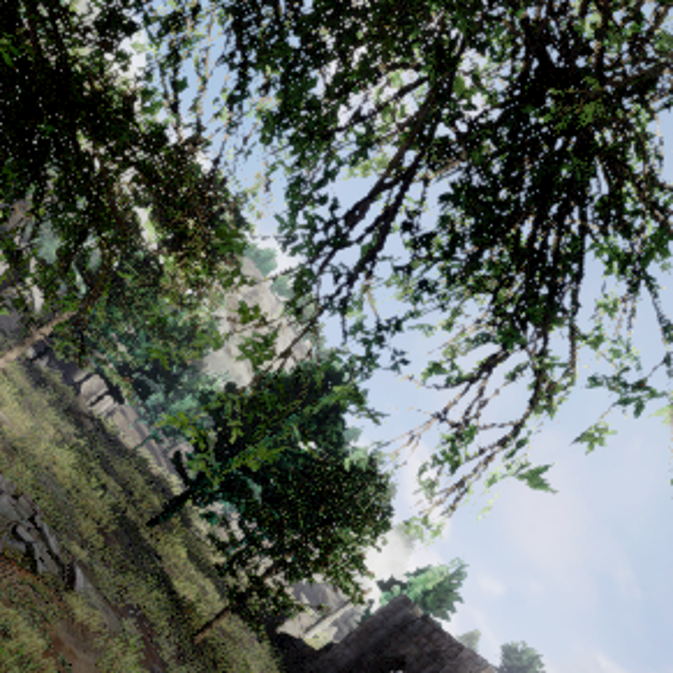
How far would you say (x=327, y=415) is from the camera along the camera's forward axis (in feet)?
102

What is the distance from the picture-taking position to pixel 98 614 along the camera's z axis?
13506 millimetres

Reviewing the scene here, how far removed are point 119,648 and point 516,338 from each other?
14069mm

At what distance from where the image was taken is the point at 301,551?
71.7 ft

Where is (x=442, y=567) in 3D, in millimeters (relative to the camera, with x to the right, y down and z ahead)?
(6436, 14575, 45408)

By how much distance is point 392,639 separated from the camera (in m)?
29.5

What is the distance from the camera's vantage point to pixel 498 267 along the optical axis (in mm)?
2403

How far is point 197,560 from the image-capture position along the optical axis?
105 ft

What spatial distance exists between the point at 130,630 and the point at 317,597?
54.4m

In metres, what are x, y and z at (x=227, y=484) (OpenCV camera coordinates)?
(-4.49, 6.18, 29.34)

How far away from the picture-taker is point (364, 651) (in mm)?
29217

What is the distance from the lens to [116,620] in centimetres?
1473

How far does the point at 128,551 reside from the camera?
2147 centimetres

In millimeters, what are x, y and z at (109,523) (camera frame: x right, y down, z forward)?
(-7099, 5916, 21789)

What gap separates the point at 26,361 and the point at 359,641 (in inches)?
828

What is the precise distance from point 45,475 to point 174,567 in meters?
8.43
